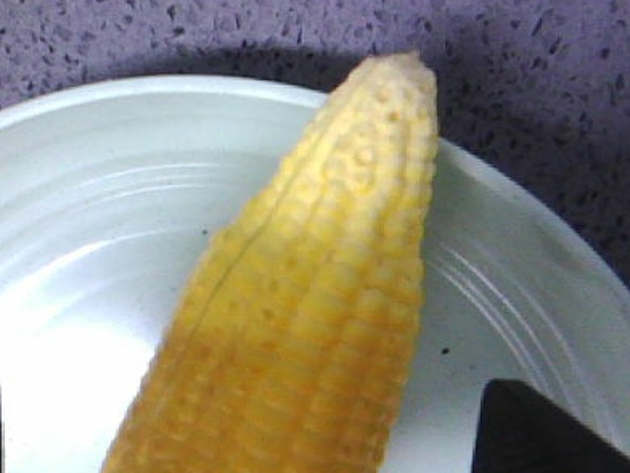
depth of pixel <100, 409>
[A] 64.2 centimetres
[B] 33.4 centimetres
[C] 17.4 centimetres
[C]
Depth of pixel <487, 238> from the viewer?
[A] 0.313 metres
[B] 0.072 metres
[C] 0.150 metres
[C]
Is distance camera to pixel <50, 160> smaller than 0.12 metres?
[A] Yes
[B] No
[B]
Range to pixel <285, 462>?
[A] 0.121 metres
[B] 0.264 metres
[A]
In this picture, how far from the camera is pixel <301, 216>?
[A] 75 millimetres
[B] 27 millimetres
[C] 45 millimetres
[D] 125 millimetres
[D]
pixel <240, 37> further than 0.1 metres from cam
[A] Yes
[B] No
[A]
